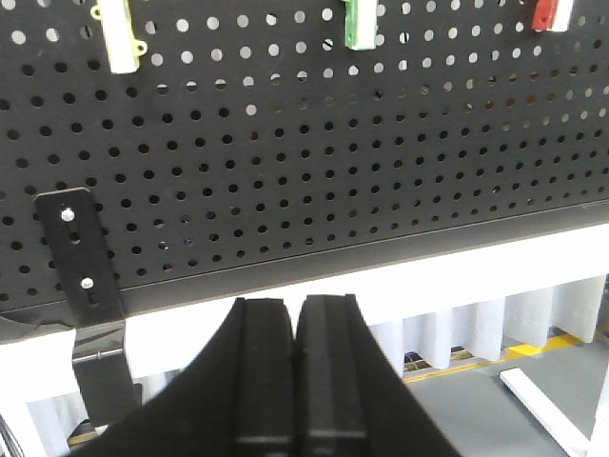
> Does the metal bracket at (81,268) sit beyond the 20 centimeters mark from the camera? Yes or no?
Yes
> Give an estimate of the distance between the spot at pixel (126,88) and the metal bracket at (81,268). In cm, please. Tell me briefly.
~11.2 centimeters
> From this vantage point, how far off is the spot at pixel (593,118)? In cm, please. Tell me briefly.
The depth is 33.9 centimeters.
